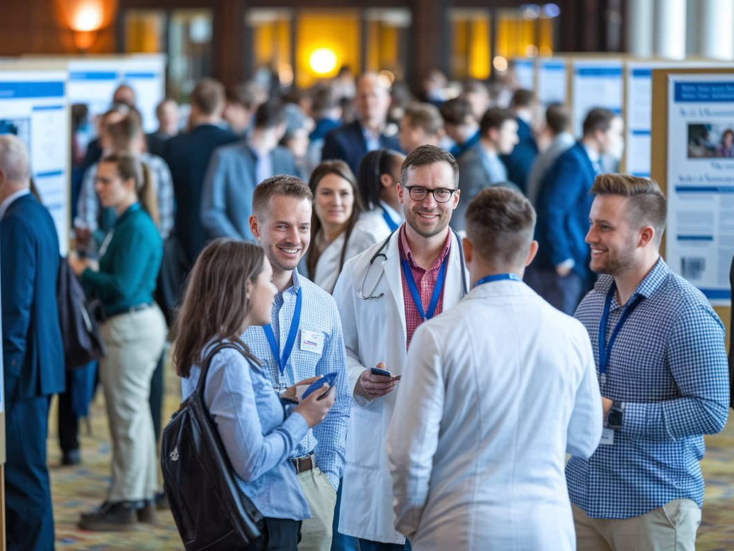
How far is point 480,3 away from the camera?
43.4m

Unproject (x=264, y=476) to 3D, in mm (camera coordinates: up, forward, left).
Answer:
(-523, 5085, 267)

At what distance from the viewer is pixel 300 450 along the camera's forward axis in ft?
18.6

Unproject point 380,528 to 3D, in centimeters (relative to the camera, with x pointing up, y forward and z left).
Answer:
(-78, 601, -4)

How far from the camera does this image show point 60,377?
27.3 ft

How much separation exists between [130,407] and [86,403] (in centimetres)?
157

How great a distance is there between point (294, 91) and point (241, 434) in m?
21.5

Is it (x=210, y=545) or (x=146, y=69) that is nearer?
(x=210, y=545)

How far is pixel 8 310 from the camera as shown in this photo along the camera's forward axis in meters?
8.10

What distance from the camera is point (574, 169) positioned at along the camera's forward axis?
13779mm

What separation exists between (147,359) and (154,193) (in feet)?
2.86

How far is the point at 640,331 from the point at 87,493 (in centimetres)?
593

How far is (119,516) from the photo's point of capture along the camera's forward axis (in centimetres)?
999

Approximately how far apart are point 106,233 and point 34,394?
3.62 meters

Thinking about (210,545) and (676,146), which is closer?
(210,545)

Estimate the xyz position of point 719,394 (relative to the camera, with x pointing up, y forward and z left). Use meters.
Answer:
(-0.33, 5.38, -0.97)

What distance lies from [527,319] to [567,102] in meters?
13.0

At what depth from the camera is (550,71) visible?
73.3ft

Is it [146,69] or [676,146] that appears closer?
[676,146]

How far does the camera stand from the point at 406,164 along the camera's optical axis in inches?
252

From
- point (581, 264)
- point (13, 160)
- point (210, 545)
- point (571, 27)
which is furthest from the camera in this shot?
point (571, 27)

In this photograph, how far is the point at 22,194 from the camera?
8.27 m

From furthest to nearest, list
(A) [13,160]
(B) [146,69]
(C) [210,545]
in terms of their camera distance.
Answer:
(B) [146,69], (A) [13,160], (C) [210,545]
